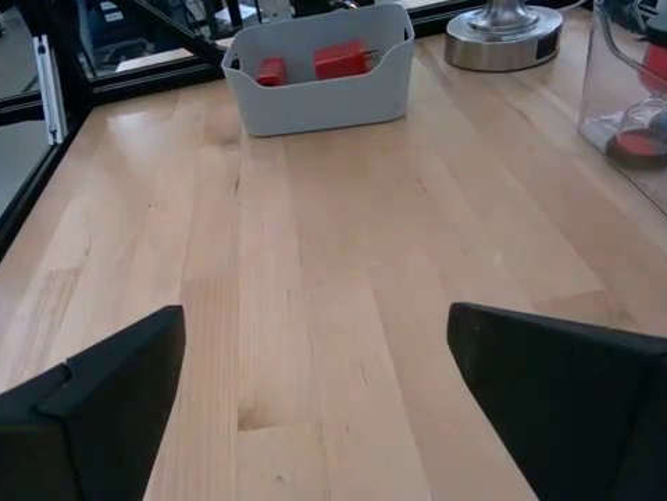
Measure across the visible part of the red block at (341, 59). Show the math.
Actual size ~ 5.6 cm
Opposite edges: (314, 65), (365, 55)
Size in pixels = sqrt((365 - 314)**2 + (65 - 55)**2) = 52 px
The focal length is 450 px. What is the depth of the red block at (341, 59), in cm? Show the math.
Depth = focal length * actual size / size in pixels = 450 * 5.6 / 52 = 48.5 cm
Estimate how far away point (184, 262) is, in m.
0.373
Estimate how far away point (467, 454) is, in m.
0.223
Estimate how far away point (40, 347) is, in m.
0.333
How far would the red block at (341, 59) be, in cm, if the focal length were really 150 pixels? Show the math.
Depth = focal length * actual size / size in pixels = 150 * 5.6 / 52 = 16.2 cm
